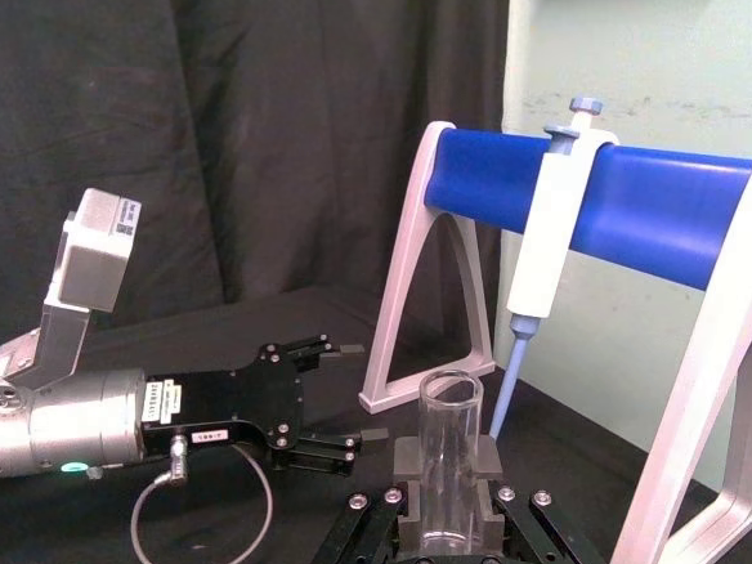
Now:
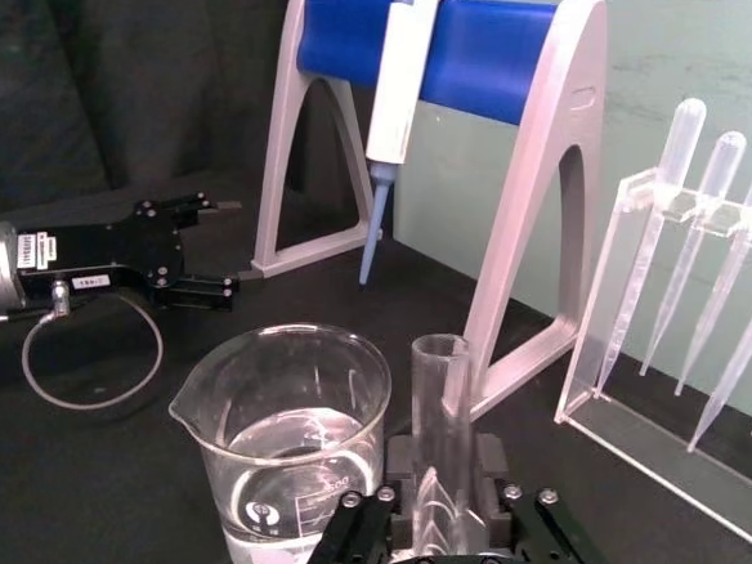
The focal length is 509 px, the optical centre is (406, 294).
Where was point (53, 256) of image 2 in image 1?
[177, 408]
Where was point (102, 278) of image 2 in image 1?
[221, 433]
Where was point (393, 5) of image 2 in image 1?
[546, 156]
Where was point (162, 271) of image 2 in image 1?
[283, 428]
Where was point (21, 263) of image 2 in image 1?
[146, 415]
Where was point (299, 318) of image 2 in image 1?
hidden
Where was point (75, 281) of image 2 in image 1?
[194, 435]
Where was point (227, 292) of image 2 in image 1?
[349, 456]
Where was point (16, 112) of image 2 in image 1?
[154, 235]
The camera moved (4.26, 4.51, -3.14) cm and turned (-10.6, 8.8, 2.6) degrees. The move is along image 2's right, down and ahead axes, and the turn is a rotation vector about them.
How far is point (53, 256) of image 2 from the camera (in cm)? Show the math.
Match in image 1: (177, 408)
Lens distortion: small
Without the rotation = (177, 408) rotated by (10.6, -8.8, -2.6) degrees = (87, 330)
Parallax in y = 330 - 256 = 74 px
Pixels from centre = 330 - 294 = 36 px
Depth = (focal length * move down - pixels from centre * move ahead) / parallax = (509 * 4.51 - 36 * (-3.14)) / 74 = (2295.59 - (-113.04)) / 74 = 2408.63 / 74 = 32.5 cm
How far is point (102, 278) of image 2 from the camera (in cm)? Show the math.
Match in image 1: (221, 433)
Lens distortion: small
Without the rotation = (221, 433) rotated by (10.6, -8.8, -2.6) degrees = (140, 352)
Parallax in y = 352 - 278 = 74 px
Pixels from centre = 352 - 294 = 58 px
Depth = (focal length * move down - pixels from centre * move ahead) / parallax = (509 * 4.51 - 58 * (-3.14)) / 74 = (2295.59 - (-182.12)) / 74 = 2477.71 / 74 = 33.5 cm
